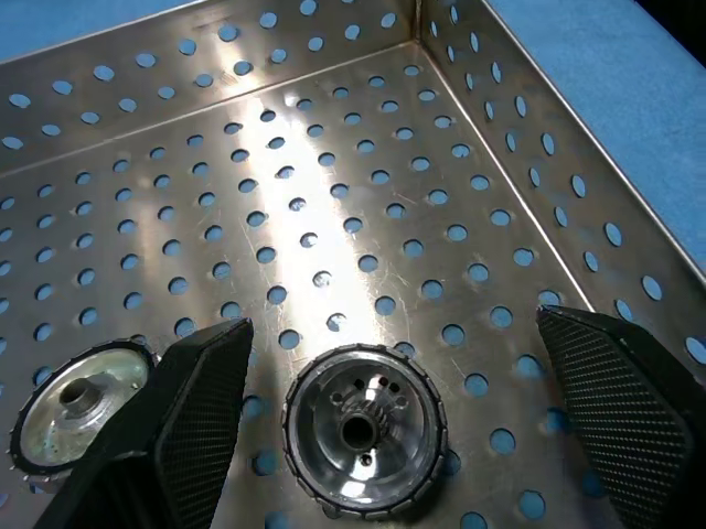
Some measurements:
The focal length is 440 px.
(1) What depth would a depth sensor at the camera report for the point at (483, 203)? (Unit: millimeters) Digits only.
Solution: 143
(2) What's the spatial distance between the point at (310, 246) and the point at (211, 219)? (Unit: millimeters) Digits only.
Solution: 38
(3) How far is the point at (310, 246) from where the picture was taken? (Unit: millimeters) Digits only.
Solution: 143
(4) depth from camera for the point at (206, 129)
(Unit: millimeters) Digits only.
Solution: 173
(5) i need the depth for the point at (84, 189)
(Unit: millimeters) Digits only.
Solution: 166
